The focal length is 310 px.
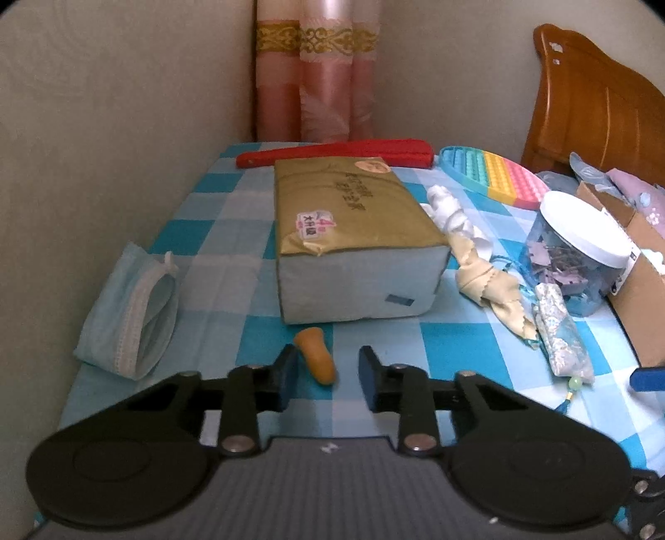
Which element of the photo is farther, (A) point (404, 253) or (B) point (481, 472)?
(A) point (404, 253)

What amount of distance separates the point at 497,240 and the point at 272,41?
0.498 m

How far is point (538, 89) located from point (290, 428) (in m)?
1.345

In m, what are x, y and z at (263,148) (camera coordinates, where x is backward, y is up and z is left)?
(-0.416, 0.188, 0.096)

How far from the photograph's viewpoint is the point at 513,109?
35.58 inches

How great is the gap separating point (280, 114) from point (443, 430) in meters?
0.575

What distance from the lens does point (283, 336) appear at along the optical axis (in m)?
0.178

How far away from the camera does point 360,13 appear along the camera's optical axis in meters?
0.413

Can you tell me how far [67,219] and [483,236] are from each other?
1.012 feet

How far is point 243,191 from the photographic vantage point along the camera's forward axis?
315 mm

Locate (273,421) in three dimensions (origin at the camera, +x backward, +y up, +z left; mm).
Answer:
(-138, -70, 28)

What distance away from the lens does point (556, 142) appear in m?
0.810

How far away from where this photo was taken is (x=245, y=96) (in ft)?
1.561

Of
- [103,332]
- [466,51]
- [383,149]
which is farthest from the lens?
[466,51]

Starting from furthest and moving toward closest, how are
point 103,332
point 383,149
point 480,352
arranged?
point 383,149 → point 480,352 → point 103,332

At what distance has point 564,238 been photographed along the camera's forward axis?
0.599 ft

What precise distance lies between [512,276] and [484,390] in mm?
150

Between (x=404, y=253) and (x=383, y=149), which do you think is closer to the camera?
(x=404, y=253)

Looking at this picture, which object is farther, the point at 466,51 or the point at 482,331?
the point at 466,51

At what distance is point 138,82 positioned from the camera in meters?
0.174

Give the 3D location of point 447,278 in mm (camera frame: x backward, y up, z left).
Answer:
(-226, -1, -89)

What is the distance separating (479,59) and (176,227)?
1134mm

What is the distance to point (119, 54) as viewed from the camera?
0.449 feet
